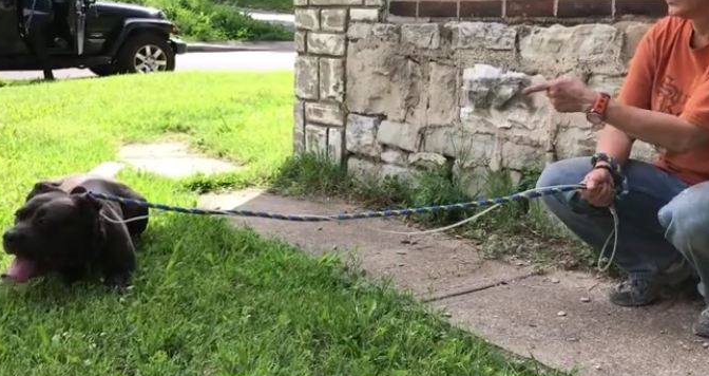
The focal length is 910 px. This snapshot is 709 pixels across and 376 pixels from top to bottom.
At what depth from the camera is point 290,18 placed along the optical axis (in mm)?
26208

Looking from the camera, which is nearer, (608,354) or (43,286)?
(608,354)

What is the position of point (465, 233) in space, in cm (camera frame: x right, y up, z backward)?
(50, -21, -407)

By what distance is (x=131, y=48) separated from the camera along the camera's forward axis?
39.3 feet

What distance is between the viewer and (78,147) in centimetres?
592

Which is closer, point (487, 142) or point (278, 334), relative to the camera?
point (278, 334)

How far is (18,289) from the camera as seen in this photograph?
3269 mm

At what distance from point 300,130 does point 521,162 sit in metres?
1.67

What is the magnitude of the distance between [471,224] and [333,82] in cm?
128

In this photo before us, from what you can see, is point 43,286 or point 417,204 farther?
point 417,204

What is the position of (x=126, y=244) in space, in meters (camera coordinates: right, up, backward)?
(-0.84, -0.21, -3.36)

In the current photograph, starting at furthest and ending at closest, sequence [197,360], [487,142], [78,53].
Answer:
1. [78,53]
2. [487,142]
3. [197,360]

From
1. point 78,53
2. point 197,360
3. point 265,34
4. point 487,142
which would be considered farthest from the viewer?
point 265,34

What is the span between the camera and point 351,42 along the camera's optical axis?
482 centimetres

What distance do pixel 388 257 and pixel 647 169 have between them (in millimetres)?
1160

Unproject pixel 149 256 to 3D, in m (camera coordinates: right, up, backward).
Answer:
(-0.83, -0.28, -3.68)

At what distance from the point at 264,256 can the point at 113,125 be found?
369cm

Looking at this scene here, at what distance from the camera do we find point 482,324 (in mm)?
2991

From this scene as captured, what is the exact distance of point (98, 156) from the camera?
5669 mm

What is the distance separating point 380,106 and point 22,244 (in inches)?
84.9

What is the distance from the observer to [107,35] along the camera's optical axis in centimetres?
1181

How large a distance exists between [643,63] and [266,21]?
19417mm

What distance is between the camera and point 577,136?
3784 millimetres
